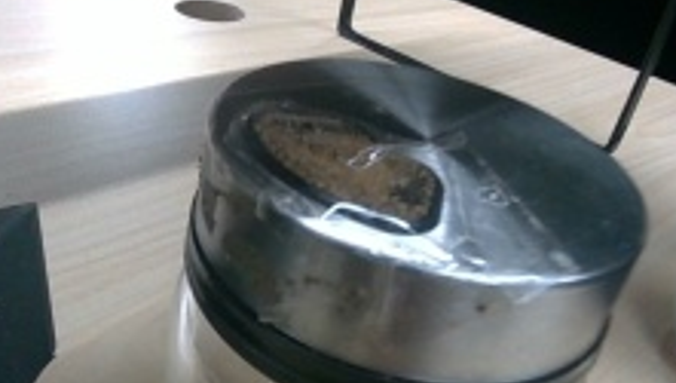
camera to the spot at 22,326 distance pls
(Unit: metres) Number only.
0.082

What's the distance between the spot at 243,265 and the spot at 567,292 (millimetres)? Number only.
32

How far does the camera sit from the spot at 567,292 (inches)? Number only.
2.5

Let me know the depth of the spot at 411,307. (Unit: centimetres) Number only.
6.2

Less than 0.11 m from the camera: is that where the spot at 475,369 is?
Yep.

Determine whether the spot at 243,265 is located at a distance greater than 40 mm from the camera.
Yep.

